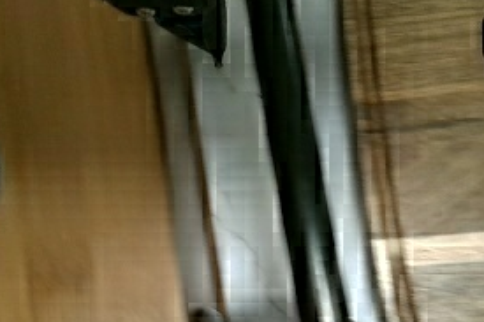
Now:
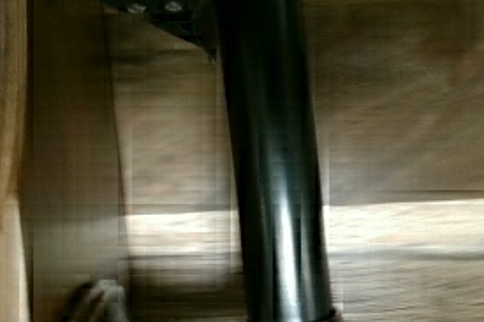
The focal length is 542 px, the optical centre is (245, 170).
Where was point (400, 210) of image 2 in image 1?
out of view
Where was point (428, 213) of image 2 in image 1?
out of view
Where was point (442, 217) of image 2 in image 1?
out of view
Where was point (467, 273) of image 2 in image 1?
out of view
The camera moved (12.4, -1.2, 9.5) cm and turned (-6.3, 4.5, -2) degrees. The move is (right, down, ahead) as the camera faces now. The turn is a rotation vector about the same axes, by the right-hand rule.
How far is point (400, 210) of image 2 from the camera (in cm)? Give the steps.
In image 1: out of view, so can't triangulate
Depth ≈ 19.6 cm
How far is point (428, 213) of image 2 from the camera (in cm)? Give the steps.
In image 1: out of view, so can't triangulate
Depth ≈ 19.7 cm
